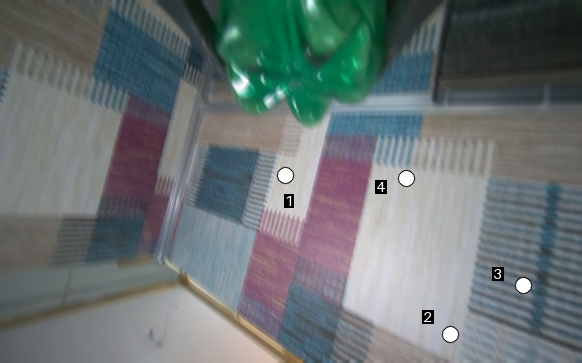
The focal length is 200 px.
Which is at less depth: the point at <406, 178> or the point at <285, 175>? point at <406, 178>
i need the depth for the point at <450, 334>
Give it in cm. 32.0
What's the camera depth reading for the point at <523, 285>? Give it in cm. 28.8
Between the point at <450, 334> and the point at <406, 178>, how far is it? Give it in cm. 26.4
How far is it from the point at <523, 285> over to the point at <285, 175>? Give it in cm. 49.1
